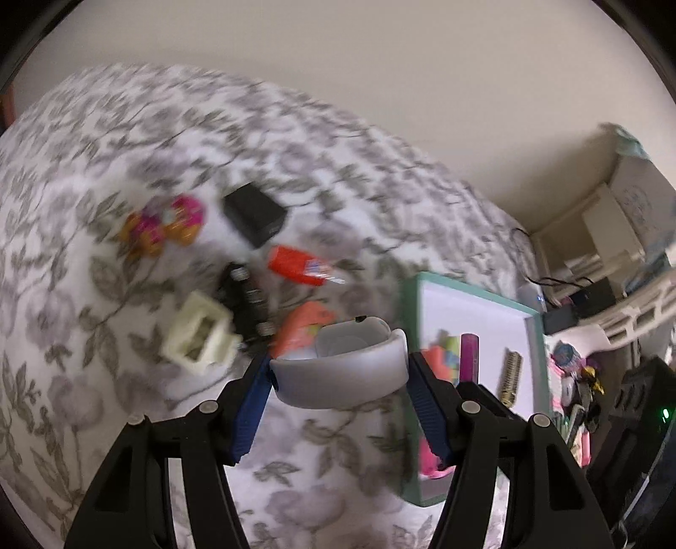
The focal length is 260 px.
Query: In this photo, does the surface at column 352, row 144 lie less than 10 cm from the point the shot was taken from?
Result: No.
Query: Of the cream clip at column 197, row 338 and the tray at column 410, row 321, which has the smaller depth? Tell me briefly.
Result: the cream clip
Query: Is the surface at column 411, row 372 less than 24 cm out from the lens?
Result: Yes.
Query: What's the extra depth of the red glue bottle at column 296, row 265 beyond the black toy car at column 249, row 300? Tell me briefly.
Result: By about 4.0 cm.
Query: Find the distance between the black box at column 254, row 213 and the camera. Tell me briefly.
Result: About 20.5 cm.
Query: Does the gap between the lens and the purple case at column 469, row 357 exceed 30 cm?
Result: No.
